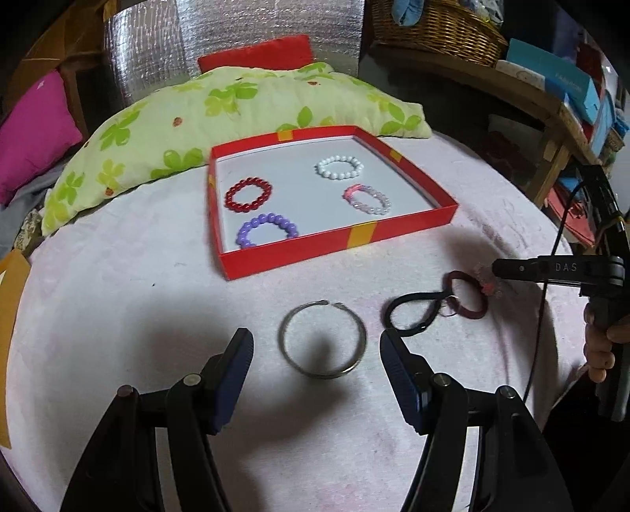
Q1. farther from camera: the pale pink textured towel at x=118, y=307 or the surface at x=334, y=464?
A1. the pale pink textured towel at x=118, y=307

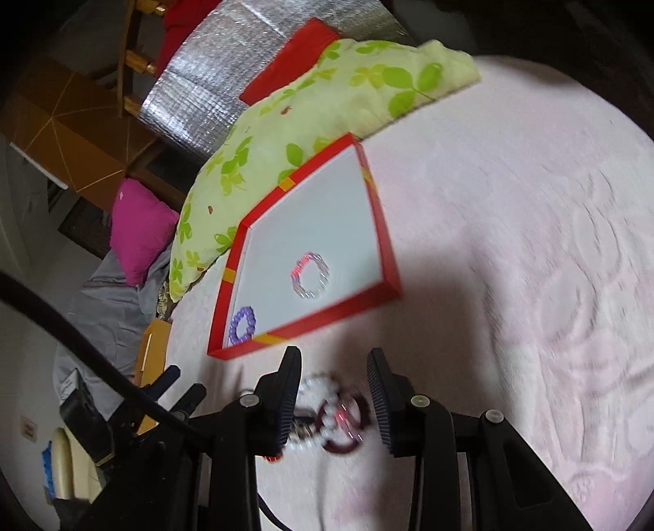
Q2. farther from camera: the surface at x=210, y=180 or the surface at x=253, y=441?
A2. the surface at x=210, y=180

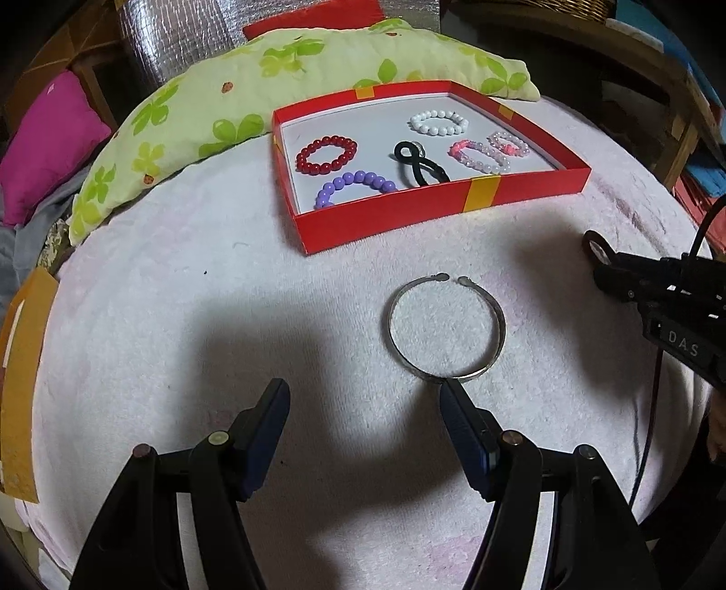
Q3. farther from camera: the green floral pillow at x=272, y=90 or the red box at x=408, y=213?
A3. the green floral pillow

